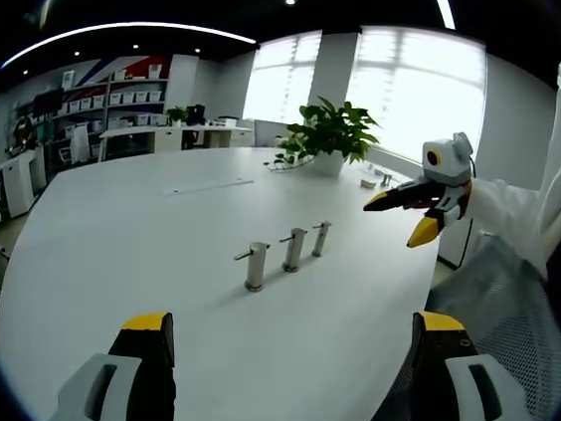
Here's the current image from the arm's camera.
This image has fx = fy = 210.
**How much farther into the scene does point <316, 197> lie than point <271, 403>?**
504 mm

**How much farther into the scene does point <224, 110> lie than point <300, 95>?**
1601 mm

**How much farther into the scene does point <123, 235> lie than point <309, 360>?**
129 mm

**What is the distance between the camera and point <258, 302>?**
242 mm

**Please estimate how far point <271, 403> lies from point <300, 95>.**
3614 mm

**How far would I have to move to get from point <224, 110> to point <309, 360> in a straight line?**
5401 mm

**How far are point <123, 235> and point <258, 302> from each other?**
274 mm

